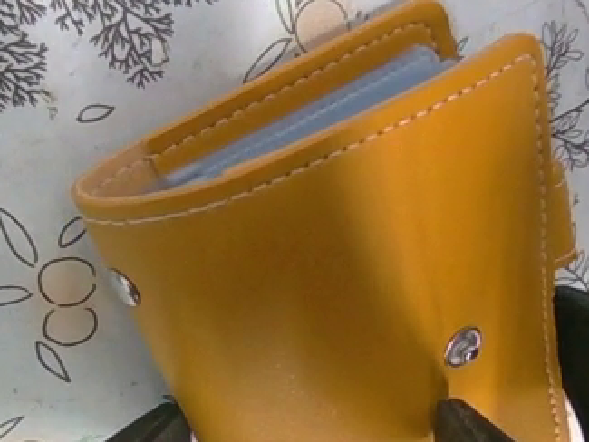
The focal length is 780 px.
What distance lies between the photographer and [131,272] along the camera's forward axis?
4.67 inches

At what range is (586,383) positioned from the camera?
0.155 metres

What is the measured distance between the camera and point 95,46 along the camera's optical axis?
4.87 inches

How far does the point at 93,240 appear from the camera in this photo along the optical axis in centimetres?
12.2

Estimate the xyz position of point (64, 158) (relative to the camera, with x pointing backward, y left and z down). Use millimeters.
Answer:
(-126, 36, -10)

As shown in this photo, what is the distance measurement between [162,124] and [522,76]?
5.8cm

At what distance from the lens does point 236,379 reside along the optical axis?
125mm

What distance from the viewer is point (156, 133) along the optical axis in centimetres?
12.9

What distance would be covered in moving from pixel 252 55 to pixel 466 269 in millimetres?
51

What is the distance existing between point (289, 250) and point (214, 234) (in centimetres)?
1.1

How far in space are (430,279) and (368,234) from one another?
1.6 centimetres

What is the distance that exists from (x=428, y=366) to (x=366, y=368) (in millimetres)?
13

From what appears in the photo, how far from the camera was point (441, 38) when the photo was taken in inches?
5.65

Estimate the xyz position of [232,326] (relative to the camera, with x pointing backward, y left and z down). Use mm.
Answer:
(-119, 9, 17)

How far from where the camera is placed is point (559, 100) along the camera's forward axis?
0.161 meters

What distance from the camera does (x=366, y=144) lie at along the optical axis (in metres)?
0.113

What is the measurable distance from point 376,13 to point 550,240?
0.172 feet

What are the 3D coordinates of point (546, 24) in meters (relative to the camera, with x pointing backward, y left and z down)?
(-0.155, -0.049, -0.038)
